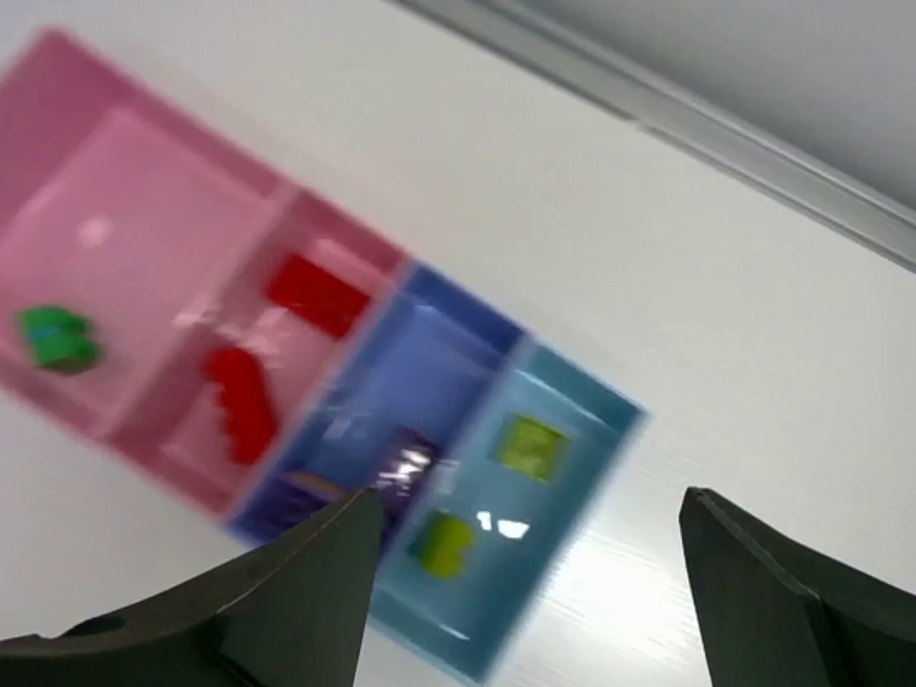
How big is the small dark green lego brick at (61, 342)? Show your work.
Physical size: about 3.8 cm
Opposite edges: (47, 306), (73, 372)
Size in pixels = sqrt((73 - 47)^2 + (372 - 306)^2) = 71 px
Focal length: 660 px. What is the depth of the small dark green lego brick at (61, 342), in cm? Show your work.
Depth = focal length * physical size / size in pixels = 660 * 3.8 / 71 = 35.3 cm
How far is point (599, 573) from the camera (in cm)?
40.3
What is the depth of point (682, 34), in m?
0.44
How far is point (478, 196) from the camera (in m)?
0.43
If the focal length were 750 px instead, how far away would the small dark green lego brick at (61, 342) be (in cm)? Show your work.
Depth = focal length * physical size / size in pixels = 750 * 3.8 / 71 = 40.1 cm
